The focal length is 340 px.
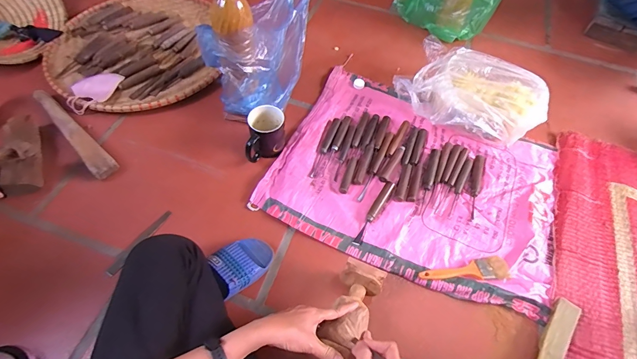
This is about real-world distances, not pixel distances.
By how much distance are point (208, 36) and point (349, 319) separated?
0.647 meters

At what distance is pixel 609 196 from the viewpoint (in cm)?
78.5

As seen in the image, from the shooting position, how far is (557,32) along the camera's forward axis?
3.677 ft

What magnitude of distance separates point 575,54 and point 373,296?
103.0 centimetres

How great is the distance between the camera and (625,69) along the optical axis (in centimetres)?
104.9

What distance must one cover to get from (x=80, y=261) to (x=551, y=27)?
1.470 metres

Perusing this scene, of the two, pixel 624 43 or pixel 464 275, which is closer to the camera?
pixel 464 275

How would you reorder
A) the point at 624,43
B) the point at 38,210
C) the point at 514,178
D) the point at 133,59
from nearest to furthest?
the point at 38,210, the point at 514,178, the point at 133,59, the point at 624,43

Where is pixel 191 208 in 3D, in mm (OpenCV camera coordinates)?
(-269, 62, 726)

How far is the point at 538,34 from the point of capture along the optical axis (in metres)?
1.113

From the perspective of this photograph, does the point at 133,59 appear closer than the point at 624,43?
Yes

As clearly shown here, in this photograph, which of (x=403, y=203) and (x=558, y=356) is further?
(x=403, y=203)

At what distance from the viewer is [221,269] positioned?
0.610 metres

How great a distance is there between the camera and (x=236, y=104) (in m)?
0.822

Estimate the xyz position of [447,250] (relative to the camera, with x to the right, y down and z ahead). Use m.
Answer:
(0.266, 0.146, 0.706)

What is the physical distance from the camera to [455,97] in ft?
2.611

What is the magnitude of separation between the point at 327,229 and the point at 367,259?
0.101m

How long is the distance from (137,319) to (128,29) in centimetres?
86.8

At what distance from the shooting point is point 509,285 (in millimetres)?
657

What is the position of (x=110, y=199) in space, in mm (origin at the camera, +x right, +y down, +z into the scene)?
(-437, 42, 722)

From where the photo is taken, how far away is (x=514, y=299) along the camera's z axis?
0.647m

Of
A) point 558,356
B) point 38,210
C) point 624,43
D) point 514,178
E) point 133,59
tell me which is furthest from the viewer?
point 624,43

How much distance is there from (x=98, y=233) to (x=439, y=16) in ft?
3.533
